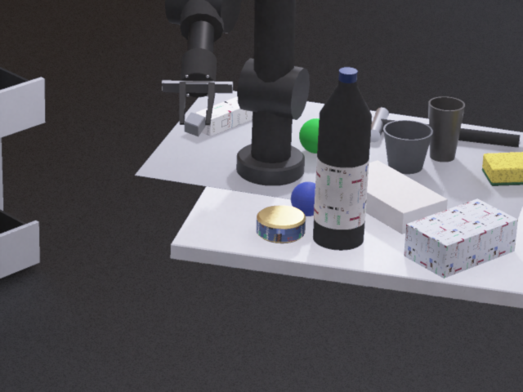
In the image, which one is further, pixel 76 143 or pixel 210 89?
pixel 76 143

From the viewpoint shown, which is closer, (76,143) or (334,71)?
(76,143)

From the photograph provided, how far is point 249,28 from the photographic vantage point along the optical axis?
6.377 m

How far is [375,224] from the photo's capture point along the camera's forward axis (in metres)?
3.232

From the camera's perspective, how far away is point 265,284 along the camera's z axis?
474.0 centimetres

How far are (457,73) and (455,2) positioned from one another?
26.60 inches

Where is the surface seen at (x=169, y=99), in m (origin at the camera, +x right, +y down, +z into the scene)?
(-0.288, -0.304, 5.801)

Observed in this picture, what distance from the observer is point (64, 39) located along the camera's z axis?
6.227m

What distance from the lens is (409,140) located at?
132.85 inches

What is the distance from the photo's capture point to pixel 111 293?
4.670m

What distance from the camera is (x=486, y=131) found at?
3.546 meters

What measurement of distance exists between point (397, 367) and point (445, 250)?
4.572 ft

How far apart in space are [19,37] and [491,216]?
3.373 meters

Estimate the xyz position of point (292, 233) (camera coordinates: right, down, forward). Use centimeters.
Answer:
(5.4, 6.5, 314.7)

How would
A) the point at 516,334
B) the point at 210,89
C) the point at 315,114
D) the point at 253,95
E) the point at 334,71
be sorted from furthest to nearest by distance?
the point at 334,71 > the point at 516,334 > the point at 315,114 > the point at 253,95 > the point at 210,89

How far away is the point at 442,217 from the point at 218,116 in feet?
1.960

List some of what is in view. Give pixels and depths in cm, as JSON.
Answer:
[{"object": "can", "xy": [280, 224], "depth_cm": 314.2}, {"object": "cup", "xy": [407, 144], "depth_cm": 338.0}]

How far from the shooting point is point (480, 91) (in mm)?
5948
